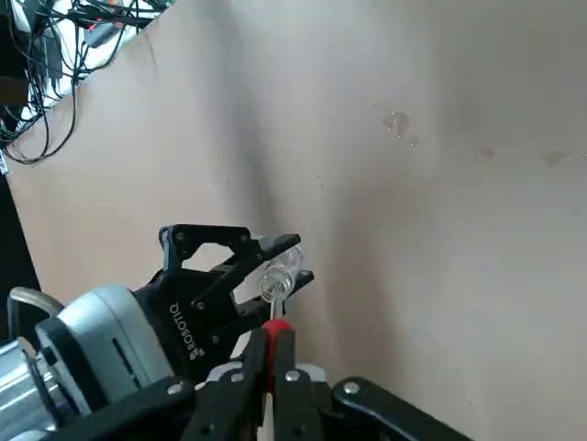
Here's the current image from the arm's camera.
To point directly at the red rubber bulb seen at (276, 327), which way does the arm need to shift in the wrist camera view, upward or downward? Use a full sentence. For the fingers to point right at the red rubber bulb seen at (276, 327), the wrist-cam view says move up.
Tell me the distance from the viewpoint to the red rubber bulb seen at (276, 327). Use a full sentence. Judging by eye, the red rubber bulb seen at (276, 327) is 5.8 inches from the camera.
